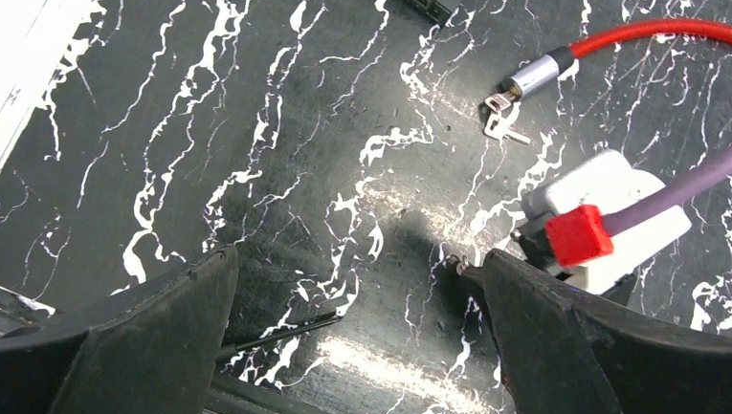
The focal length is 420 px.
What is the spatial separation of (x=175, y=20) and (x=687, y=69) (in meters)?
0.455

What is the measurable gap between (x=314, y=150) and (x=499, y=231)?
167mm

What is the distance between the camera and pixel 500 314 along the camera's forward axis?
13.1 cm

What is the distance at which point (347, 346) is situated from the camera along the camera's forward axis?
1.057 ft

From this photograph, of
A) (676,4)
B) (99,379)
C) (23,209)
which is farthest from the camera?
(676,4)

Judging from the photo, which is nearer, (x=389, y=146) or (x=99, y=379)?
(x=99, y=379)

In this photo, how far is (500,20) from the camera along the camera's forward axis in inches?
14.22

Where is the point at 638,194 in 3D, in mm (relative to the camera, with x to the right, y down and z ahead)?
(107, -5, 160)

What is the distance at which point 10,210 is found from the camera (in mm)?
299

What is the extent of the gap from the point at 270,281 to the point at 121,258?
11.2cm

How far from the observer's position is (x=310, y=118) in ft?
1.092

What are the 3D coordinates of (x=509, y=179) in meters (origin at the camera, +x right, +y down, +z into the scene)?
(0.122, -0.024, 0.350)

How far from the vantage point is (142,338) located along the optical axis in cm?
8.6

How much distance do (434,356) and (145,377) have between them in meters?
0.275

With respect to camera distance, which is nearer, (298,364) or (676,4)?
(298,364)

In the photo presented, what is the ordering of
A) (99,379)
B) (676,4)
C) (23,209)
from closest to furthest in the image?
(99,379), (23,209), (676,4)

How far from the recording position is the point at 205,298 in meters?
0.120

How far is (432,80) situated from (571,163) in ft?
0.465

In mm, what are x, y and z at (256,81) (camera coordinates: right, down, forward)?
(-87, -100, 330)

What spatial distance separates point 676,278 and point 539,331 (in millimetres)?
350

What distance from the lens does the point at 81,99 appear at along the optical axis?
31.2 cm

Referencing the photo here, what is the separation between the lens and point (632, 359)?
0.220ft

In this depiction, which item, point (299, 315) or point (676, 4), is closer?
point (299, 315)
